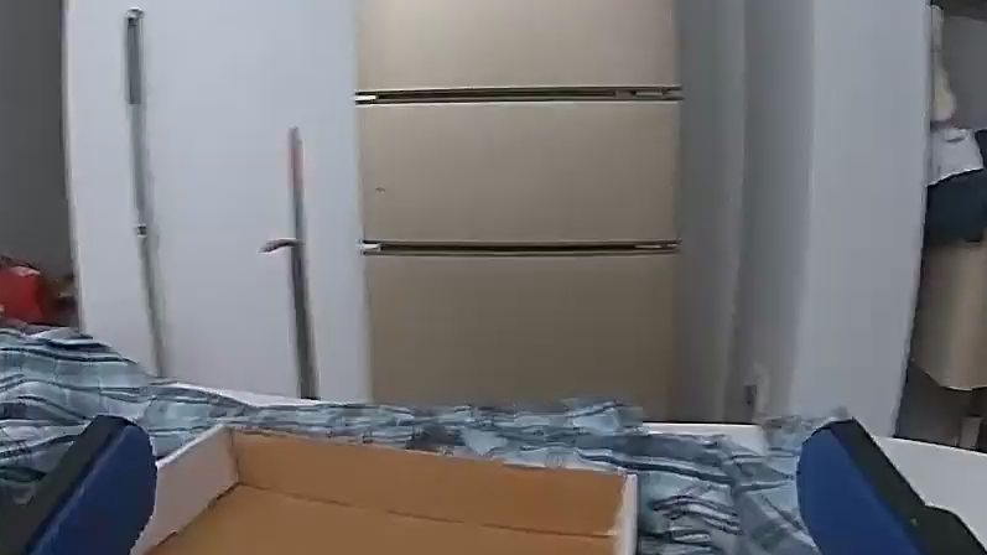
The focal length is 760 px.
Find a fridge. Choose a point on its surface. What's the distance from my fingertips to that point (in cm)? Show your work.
Where the fingertips would meet: at (477, 412), depth ≈ 12.9 cm
Fridge: at (519, 83), depth ≈ 120.4 cm
Ahead = object depth − fingertip depth = 120.4 − 12.9 = 107.5 cm
Right of the fingertips ≈ 7.5 cm
Down from the fingertips ≈ -22.6 cm
Straight-line distance = √(ahead² + right² + down²) = √(107.5² + 7.5² + (-22.6)²) = 110.1 cm
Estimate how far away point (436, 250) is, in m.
1.255
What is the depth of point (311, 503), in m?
0.411
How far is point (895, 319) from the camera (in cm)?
127.1
